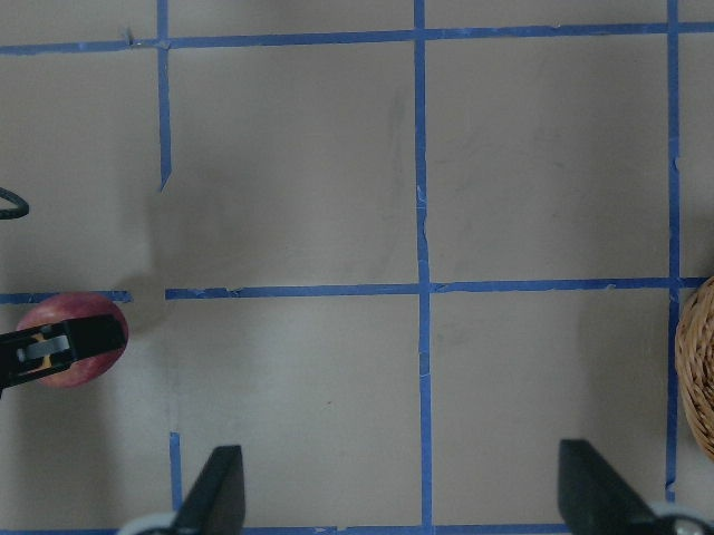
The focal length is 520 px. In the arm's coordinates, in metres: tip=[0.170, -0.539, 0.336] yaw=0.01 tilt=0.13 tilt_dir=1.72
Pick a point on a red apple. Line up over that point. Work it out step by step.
Red apple: at (70, 305)
Spot straight below the gripper: (380, 332)
Offset right in the image: about -0.263 m
Offset up in the image: about 0.036 m
Image right, in the arm's axes = (cos(yaw), sin(yaw)) = (cos(0.01), sin(0.01)) = (1.000, 0.010)
Image up, in the arm's axes = (-sin(yaw), cos(yaw)) = (-0.010, 1.000)
Move = offset right * image right + offset up * image up = -0.263 * (1.000, 0.010) + 0.036 * (-0.010, 1.000) = (-0.263, 0.033) m
Goal = tip + move = (0.170, -0.539) + (-0.263, 0.033) = (-0.093, -0.506) m
Distance to move = sqrt((-0.263)^2 + 0.033^2) = 0.265 m
Already lined up (within 0.02 m)? 0.265 >= 0.02, so no
